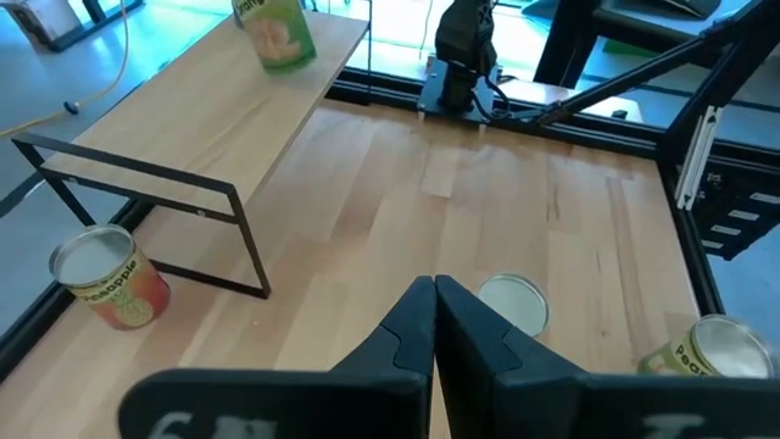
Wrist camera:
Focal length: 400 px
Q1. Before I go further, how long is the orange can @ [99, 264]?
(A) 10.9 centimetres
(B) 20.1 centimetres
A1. A

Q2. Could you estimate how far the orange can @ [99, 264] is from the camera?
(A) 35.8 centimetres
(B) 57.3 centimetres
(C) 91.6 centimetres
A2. A

